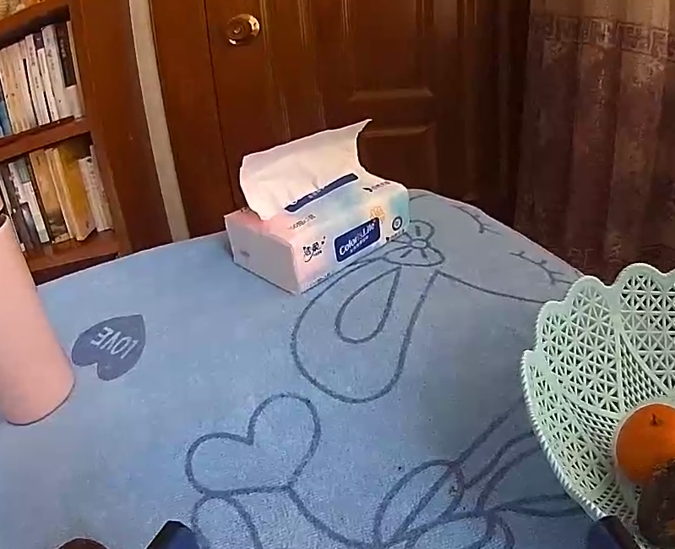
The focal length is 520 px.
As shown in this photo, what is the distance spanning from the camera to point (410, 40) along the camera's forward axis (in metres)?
1.06

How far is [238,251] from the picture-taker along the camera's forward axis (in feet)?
1.40

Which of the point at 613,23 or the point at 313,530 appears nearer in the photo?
the point at 313,530

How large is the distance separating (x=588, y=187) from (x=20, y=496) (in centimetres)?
86.0

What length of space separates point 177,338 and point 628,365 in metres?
0.29

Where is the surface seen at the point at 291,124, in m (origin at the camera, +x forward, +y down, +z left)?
(1.136, -0.338, 0.105)

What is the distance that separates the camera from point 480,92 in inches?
43.57

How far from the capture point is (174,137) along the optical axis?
3.739ft

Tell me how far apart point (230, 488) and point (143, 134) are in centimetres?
102.9

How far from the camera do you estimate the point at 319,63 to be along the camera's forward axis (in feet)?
3.53

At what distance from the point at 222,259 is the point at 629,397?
337 millimetres

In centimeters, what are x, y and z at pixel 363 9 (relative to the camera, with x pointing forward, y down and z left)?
(102.3, -57.8, -4.1)

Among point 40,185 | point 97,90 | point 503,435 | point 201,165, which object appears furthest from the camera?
point 201,165

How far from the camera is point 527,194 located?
3.255ft

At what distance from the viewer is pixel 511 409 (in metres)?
0.26

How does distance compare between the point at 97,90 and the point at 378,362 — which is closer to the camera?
the point at 378,362

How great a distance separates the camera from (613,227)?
0.78 metres

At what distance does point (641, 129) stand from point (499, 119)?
0.48m

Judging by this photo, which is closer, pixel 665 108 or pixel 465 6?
pixel 665 108

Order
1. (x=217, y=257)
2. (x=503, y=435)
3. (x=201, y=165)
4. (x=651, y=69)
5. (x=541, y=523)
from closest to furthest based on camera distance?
1. (x=541, y=523)
2. (x=503, y=435)
3. (x=217, y=257)
4. (x=651, y=69)
5. (x=201, y=165)

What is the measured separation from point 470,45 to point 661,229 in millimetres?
578

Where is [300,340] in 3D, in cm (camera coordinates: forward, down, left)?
(32.9, 4.1, 2.4)

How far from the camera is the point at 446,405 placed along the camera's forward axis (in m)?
0.27
